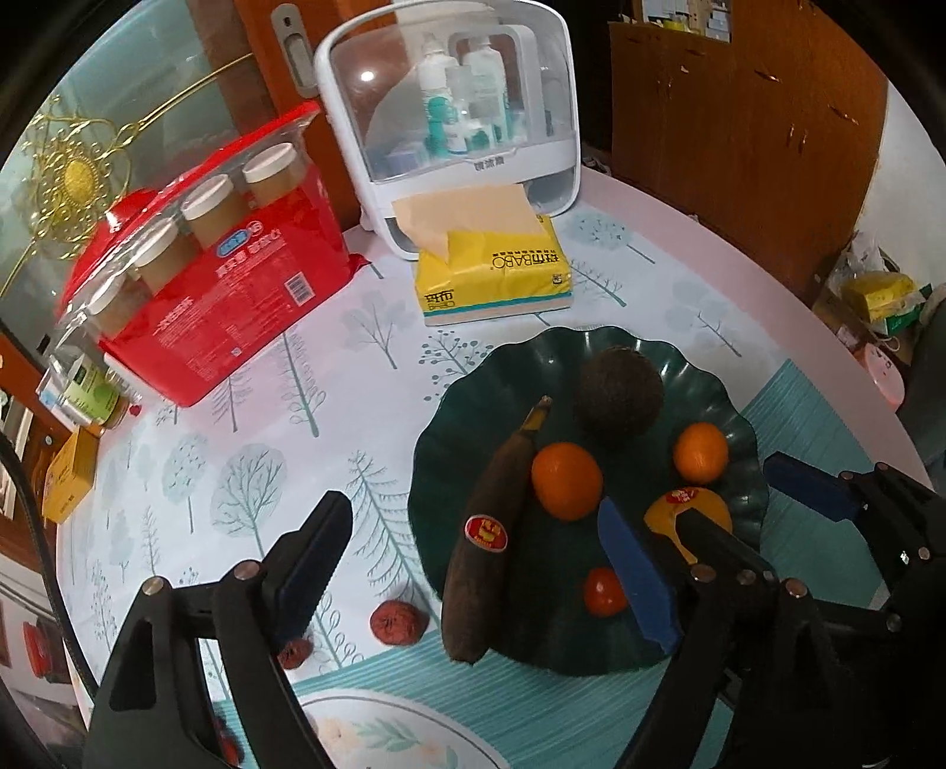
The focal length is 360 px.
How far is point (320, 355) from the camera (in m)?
0.339
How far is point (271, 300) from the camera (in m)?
0.331
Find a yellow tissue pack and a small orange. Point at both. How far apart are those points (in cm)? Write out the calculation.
Yellow tissue pack: pixel (491, 273), depth ≈ 28.5 cm
Small orange: pixel (566, 474), depth ≈ 19.1 cm
Gap in the image plane ≈ 14.8 cm
Depth gap = 28.5 − 19.1 = 9.4 cm
Total distance = √(gap in the image plane² + depth gap²) = √(14.8² + 9.4²) = 17.5 cm
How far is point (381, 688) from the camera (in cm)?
17.6
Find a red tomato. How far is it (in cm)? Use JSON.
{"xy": [606, 599], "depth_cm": 16.8}
